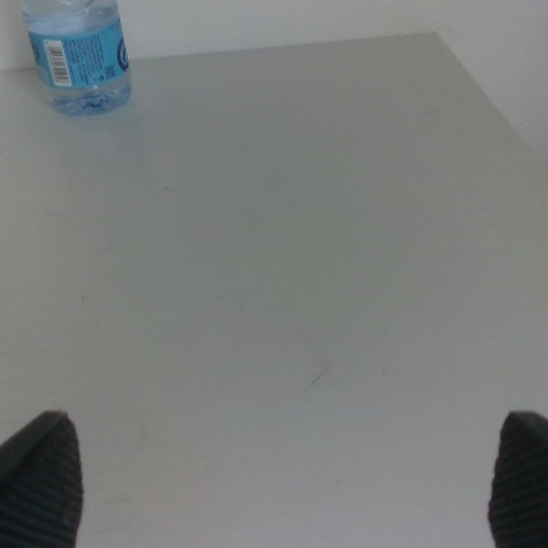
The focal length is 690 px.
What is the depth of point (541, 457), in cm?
10.0
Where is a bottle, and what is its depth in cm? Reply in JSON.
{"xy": [72, 25], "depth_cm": 48.4}
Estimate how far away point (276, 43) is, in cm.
61.2
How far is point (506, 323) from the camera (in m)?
0.315
